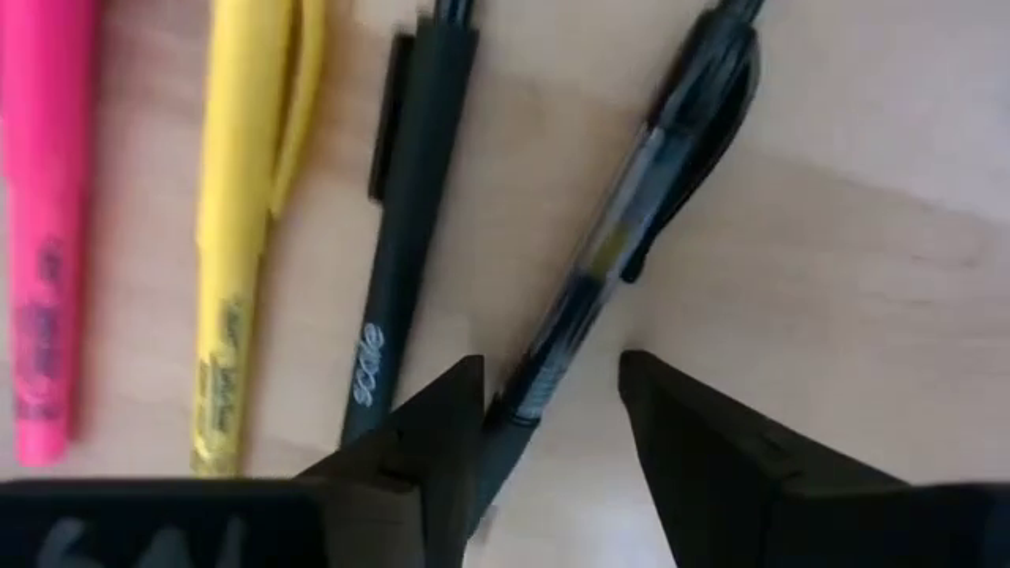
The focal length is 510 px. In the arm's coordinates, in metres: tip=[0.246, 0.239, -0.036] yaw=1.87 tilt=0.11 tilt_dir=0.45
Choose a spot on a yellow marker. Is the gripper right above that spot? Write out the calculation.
Yellow marker: at (254, 205)
Spot straight below the gripper: (557, 373)
Offset right in the image ≈ -0.057 m
Offset up in the image ≈ 0.037 m
Image right, in the arm's axes = (cos(yaw), sin(yaw)) = (cos(1.87), sin(1.87)) = (-0.295, 0.956)
Image up, in the arm's axes = (-sin(yaw), cos(yaw)) = (-0.956, -0.295)
Move = offset right × image right + offset up × image up = -0.057 × (-0.295, 0.956) + 0.037 × (-0.956, -0.295) = (-0.019, -0.065) m
New position = tip + move = (0.246, 0.239) + (-0.019, -0.065) = (0.227, 0.174) m
Length of the move = √((-0.019)² + (-0.065)²) = 0.068 m
Lined up (within 0.02 m)? 0.068 ≥ 0.02, so no
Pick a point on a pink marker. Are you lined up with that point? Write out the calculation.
Pink marker: at (46, 221)
Spot straight below the gripper: (557, 373)
Offset right in the image ≈ -0.095 m
Offset up in the image ≈ 0.035 m
Image right, in the arm's axes = (cos(yaw), sin(yaw)) = (cos(1.87), sin(1.87)) = (-0.295, 0.956)
Image up, in the arm's axes = (-sin(yaw), cos(yaw)) = (-0.956, -0.295)
Move = offset right × image right + offset up × image up = -0.095 × (-0.295, 0.956) + 0.035 × (-0.956, -0.295) = (-0.005, -0.101) m
New position = tip + move = (0.246, 0.239) + (-0.005, -0.101) = (0.241, 0.138) m
Length of the move = √((-0.005)² + (-0.101)²) = 0.101 m
Lined up (within 0.02 m)? 0.101 ≥ 0.02, so no
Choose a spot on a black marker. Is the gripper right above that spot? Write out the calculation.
Black marker: at (407, 221)
Spot straight below the gripper: (557, 373)
Offset right in the image ≈ -0.029 m
Offset up in the image ≈ 0.035 m
Image right, in the arm's axes = (cos(yaw), sin(yaw)) = (cos(1.87), sin(1.87)) = (-0.295, 0.956)
Image up, in the arm's axes = (-sin(yaw), cos(yaw)) = (-0.956, -0.295)
Move = offset right × image right + offset up × image up = -0.029 × (-0.295, 0.956) + 0.035 × (-0.956, -0.295) = (-0.025, -0.038) m
New position = tip + move = (0.246, 0.239) + (-0.025, -0.038) = (0.221, 0.201) m
Length of the move = √((-0.025)² + (-0.038)²) = 0.045 m
Lined up (within 0.02 m)? 0.045 ≥ 0.02, so no
